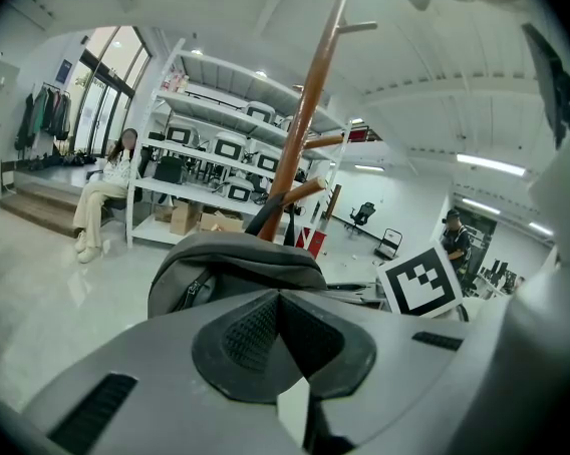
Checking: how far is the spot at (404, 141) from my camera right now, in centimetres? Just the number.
263.1
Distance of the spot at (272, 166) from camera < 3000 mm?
Yep
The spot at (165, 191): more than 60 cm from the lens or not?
Yep
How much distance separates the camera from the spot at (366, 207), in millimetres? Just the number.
4222
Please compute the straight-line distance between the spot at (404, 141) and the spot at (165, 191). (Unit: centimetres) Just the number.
436.6
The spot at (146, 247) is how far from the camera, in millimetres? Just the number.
1164
